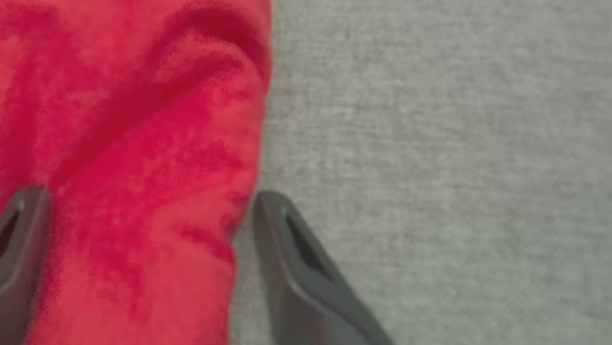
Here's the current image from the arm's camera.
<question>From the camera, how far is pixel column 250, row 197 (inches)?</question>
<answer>approx. 3.8 in</answer>
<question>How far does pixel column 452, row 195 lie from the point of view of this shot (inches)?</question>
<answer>approx. 4.1 in</answer>
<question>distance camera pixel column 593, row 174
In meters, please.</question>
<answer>approx. 0.113 m</answer>
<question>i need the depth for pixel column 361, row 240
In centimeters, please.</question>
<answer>approx. 9.7 cm</answer>
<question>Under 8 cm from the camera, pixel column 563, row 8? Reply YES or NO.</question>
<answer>NO</answer>
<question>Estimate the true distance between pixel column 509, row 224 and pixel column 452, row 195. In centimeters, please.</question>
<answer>approx. 1.0 cm</answer>
